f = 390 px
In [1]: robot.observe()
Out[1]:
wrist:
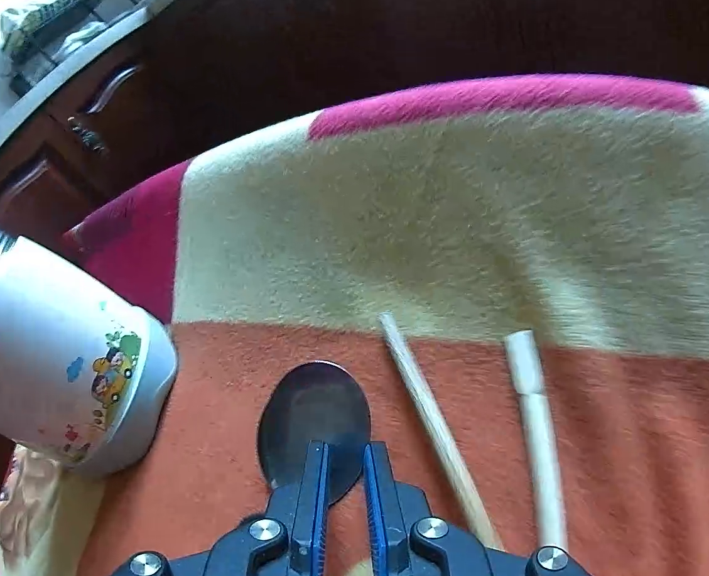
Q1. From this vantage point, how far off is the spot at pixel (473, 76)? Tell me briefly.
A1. Roughly 72.1 centimetres from the viewpoint.

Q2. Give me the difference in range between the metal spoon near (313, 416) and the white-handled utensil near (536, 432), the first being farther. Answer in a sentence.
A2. The gap is 2.9 centimetres.

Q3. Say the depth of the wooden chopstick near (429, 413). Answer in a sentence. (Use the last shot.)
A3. It's 11.6 centimetres away.

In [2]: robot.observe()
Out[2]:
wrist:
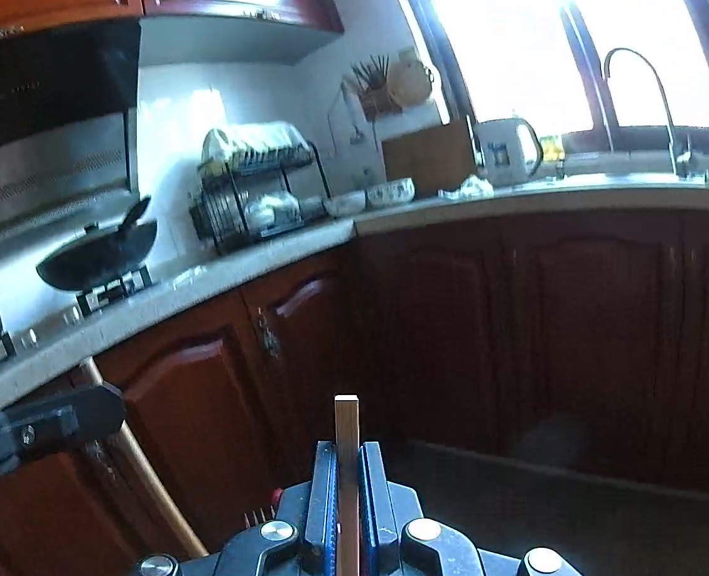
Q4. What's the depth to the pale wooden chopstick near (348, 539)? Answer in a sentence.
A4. I'd say 10.2 centimetres.

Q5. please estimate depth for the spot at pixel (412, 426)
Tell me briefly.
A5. Close to 119.2 centimetres.

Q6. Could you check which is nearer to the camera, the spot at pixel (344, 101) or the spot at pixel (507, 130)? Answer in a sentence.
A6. The closer one is the spot at pixel (507, 130).

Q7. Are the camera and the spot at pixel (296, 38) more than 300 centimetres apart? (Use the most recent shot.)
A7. No.

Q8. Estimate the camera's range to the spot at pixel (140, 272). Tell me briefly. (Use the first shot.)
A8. Roughly 23.8 centimetres.

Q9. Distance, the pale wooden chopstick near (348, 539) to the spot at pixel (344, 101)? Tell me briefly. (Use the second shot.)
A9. 174.6 centimetres or so.

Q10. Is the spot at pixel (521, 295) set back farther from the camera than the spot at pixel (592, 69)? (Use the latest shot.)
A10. No.

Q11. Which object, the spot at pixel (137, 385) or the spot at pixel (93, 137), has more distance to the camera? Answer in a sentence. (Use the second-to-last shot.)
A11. The spot at pixel (93, 137) is further.

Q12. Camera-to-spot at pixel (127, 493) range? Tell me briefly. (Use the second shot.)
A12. Around 56.2 centimetres.

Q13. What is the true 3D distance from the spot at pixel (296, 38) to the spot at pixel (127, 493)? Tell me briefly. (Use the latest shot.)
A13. About 168.4 centimetres, straight-line.

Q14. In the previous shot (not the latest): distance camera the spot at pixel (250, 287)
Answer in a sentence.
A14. It's about 18.1 centimetres away.

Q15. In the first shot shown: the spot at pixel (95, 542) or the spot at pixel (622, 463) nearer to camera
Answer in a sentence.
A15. That would be the spot at pixel (622, 463).

